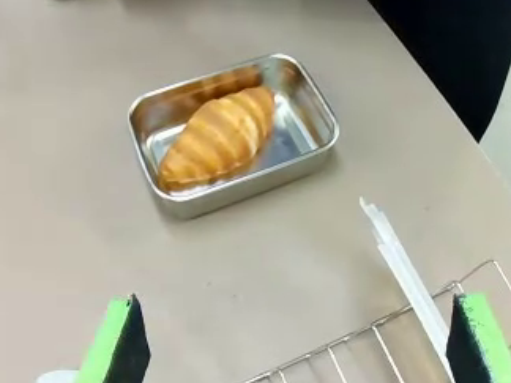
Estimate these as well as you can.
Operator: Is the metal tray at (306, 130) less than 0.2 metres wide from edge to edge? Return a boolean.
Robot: true
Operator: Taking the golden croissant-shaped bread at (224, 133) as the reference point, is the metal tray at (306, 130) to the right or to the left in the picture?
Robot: right
